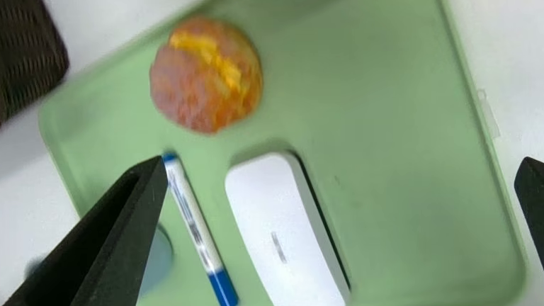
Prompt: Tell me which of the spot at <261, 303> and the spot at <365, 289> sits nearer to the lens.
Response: The spot at <365, 289>.

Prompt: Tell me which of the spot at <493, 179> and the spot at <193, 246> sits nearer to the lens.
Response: The spot at <493, 179>.

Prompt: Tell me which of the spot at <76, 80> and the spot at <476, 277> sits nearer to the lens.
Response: The spot at <476, 277>.

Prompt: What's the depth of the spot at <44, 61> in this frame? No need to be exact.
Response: 40 centimeters.

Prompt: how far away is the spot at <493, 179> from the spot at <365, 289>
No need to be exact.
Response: 13 centimeters.

